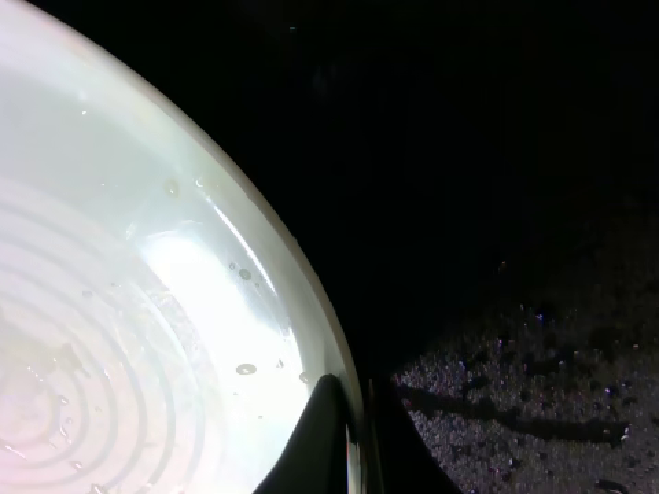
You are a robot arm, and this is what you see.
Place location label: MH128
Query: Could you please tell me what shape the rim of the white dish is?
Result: Curved, like part of a circle
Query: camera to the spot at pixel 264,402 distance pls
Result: 4.2 inches
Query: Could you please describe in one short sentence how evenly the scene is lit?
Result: The lighting is uneven, with a bright glare on the left and deep darkness at the upper right.
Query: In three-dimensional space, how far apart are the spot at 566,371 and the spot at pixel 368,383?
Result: 1.8 inches
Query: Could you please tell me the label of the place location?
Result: MH128
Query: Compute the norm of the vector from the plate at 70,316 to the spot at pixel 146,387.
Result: 0.9 inches
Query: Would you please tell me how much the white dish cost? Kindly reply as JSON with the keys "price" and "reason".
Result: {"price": null, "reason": "The price can't be told from the photo."}
